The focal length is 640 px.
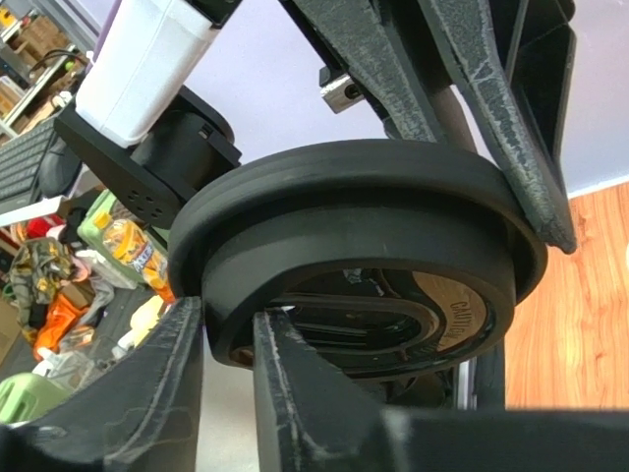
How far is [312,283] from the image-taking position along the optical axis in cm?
13.9

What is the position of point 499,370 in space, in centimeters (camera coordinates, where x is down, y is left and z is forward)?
(13.5, -18.3, 66.8)

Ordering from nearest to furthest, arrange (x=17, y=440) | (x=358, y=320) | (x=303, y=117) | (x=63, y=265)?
(x=17, y=440) < (x=358, y=320) < (x=303, y=117) < (x=63, y=265)

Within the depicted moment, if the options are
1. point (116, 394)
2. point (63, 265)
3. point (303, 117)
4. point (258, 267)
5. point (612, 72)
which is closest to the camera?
point (116, 394)

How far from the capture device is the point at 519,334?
2.245 feet

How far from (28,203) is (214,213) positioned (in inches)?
29.69

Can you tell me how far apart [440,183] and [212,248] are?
5.0cm

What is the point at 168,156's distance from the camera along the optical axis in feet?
1.591

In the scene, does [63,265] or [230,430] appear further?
[63,265]

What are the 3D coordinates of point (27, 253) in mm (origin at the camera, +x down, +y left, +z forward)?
(94, 1574, 3292)

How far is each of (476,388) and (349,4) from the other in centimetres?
58.4

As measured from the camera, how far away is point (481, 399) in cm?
66.0

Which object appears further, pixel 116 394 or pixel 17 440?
pixel 116 394

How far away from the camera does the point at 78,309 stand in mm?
3120

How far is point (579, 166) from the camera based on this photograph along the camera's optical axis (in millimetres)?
803

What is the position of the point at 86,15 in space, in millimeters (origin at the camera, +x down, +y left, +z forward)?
(-280, 288, 768)

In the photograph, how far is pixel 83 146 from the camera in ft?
1.502

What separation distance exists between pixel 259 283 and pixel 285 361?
30 mm

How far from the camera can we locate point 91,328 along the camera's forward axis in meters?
3.049

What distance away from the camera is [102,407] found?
0.078 m

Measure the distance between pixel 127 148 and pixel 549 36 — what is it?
0.350 metres

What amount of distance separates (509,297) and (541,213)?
18 mm

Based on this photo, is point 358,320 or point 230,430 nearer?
point 358,320
